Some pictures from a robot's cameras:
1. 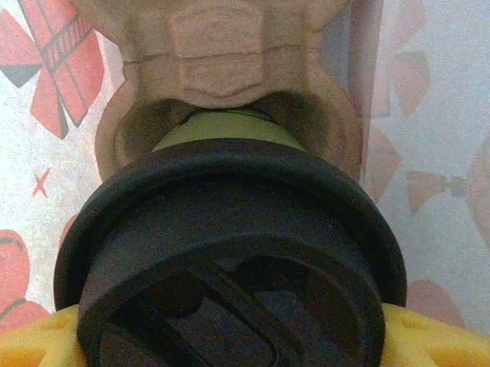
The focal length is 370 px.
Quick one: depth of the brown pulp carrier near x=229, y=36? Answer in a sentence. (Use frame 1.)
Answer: In camera coordinates, the brown pulp carrier near x=229, y=36 has a depth of 12.6 centimetres.
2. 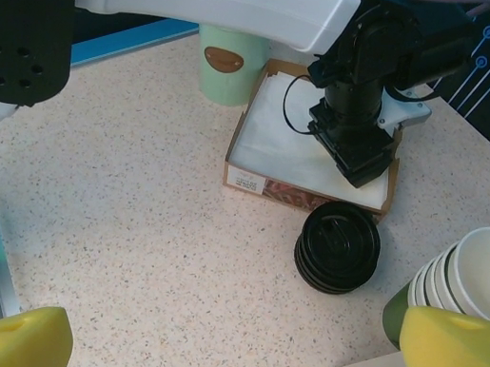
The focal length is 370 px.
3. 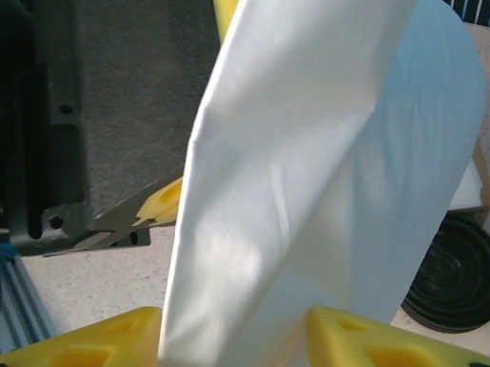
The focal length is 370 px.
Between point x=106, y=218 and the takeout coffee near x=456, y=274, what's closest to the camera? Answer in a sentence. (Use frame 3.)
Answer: Of point x=106, y=218 and the takeout coffee near x=456, y=274, the one in front from the camera's view is point x=106, y=218.
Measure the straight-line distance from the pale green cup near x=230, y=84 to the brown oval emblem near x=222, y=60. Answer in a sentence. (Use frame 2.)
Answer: A string stretched from the pale green cup near x=230, y=84 to the brown oval emblem near x=222, y=60 would measure 4.3 centimetres.
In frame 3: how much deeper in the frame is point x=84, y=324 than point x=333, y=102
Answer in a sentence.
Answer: From the viewpoint, point x=84, y=324 is farther than point x=333, y=102 by approximately 38.8 centimetres.
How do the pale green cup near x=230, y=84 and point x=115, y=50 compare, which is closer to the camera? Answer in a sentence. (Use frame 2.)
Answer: In the comparison between the pale green cup near x=230, y=84 and point x=115, y=50, the closer to the camera is the pale green cup near x=230, y=84.
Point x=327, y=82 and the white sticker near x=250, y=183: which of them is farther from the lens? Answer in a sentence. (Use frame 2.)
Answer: Of point x=327, y=82 and the white sticker near x=250, y=183, the one farther from the camera is the white sticker near x=250, y=183.
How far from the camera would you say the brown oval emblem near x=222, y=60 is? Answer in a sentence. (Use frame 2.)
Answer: The camera is separated from the brown oval emblem near x=222, y=60 by 52.3 centimetres.
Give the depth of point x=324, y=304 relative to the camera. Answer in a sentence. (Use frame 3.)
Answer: The camera sees point x=324, y=304 at a depth of 9.8 centimetres.
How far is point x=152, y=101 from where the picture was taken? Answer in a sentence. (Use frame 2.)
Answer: Measured from the camera, point x=152, y=101 is 58.6 centimetres away.
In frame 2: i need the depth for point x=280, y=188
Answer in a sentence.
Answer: From where the picture was taken, point x=280, y=188 is about 46.9 centimetres away.
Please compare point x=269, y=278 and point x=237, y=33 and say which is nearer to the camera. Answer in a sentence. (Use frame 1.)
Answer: Of point x=269, y=278 and point x=237, y=33, the camera is closer to point x=269, y=278.
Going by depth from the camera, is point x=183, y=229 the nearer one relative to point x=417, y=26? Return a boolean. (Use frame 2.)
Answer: false
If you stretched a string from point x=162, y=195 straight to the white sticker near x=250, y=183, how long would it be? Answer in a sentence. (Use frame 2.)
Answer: A straight line from point x=162, y=195 to the white sticker near x=250, y=183 would be 11.9 centimetres long.
